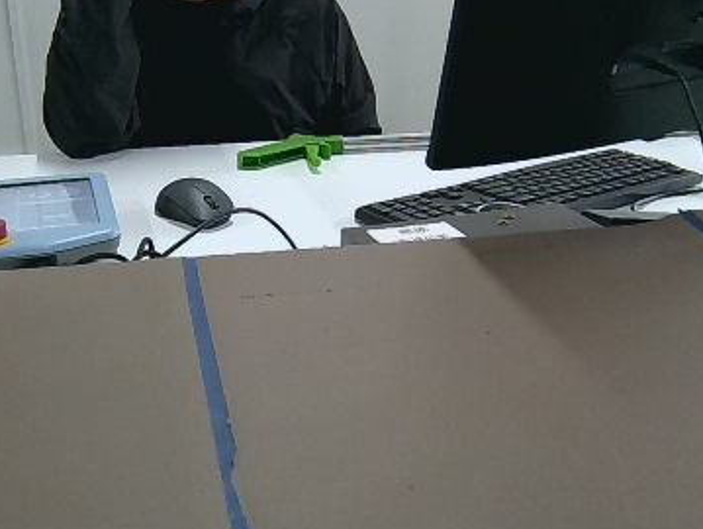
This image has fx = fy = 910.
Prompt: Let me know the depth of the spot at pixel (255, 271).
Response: I'd say 64.4cm.

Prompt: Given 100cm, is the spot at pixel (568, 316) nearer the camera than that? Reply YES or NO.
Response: YES

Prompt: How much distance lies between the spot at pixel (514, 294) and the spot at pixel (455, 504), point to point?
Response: About 23.9cm.

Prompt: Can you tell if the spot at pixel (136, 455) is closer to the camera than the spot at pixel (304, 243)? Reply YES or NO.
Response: YES

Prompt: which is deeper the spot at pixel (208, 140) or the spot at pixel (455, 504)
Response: I think the spot at pixel (208, 140).

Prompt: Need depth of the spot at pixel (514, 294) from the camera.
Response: It's about 62.1cm away.

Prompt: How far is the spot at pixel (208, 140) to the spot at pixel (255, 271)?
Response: Approximately 82.7cm.

